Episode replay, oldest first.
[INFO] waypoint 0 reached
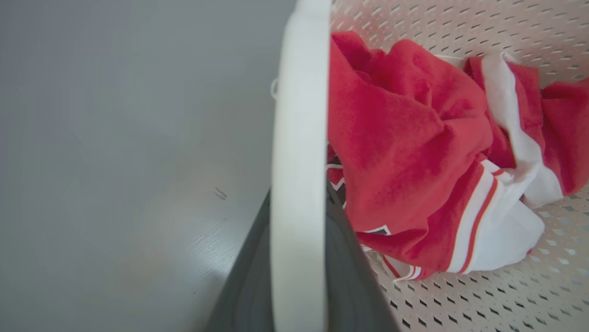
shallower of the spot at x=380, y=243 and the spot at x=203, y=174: The spot at x=380, y=243.
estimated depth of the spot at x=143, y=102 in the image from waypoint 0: 20.3 centimeters.
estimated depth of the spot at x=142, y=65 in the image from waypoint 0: 19.9 centimeters.
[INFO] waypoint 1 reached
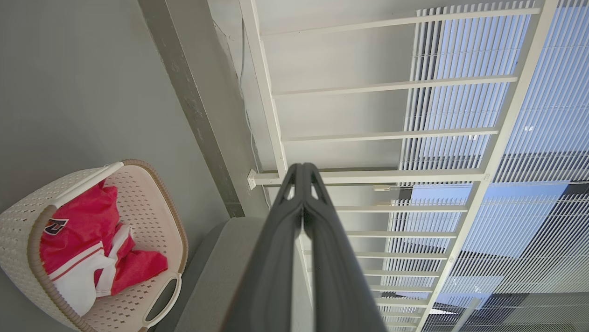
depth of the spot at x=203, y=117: 73.3 centimeters.
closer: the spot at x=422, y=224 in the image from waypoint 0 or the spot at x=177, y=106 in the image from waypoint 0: The spot at x=422, y=224 in the image from waypoint 0.
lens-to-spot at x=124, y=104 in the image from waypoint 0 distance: 20.3 centimeters.
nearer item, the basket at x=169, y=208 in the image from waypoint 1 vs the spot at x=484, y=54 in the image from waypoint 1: The basket at x=169, y=208 in the image from waypoint 1.
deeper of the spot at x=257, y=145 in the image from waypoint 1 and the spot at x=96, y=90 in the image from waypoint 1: The spot at x=257, y=145 in the image from waypoint 1.
